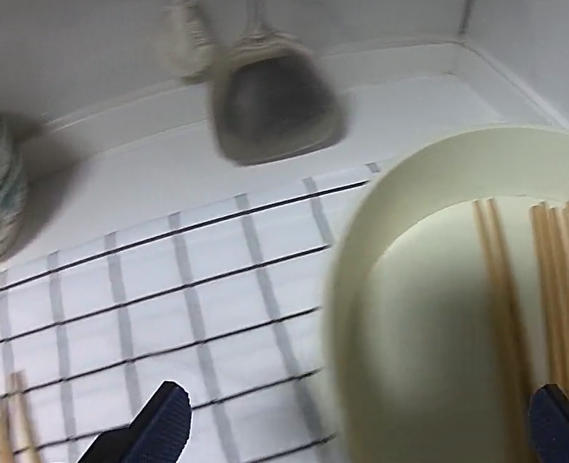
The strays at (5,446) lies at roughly 21 centimetres from the camera.
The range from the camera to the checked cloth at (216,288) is 28 centimetres.
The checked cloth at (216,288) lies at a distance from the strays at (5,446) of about 18 centimetres.
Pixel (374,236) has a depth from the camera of 24 centimetres.
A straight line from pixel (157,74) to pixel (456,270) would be 29 centimetres long.
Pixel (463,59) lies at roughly 41 centimetres from the camera.
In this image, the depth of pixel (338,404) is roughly 15 centimetres.
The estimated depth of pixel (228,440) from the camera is 22 centimetres.
